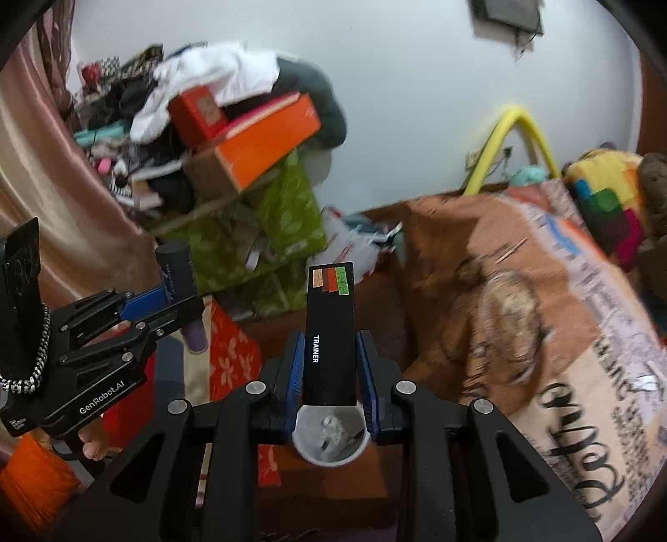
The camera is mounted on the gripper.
Q1. what is distance of the flat black box @ <331, 333> to the camera
(in metres) No need to be exact. Use a full sentence.
A1. The flat black box @ <331, 333> sits 0.12 metres from the camera.

Q2. What distance separates the surface at <267, 201> from the camera? (in metres) No need to be exact. Use a full sentence.
A2. The z-distance from the camera to the surface at <267, 201> is 0.55 metres.

Q3. which one is more distant the surface at <422, 299> or the surface at <365, 134>
Use a full sentence.
A3. Of the surface at <422, 299> and the surface at <365, 134>, the one farther from the camera is the surface at <365, 134>.

Q4. In terms of distance to the camera, which is greater: the surface at <131, 156> or the surface at <320, 112>? Use a full sentence.
A4. Out of the surface at <131, 156> and the surface at <320, 112>, the one further from the camera is the surface at <320, 112>.

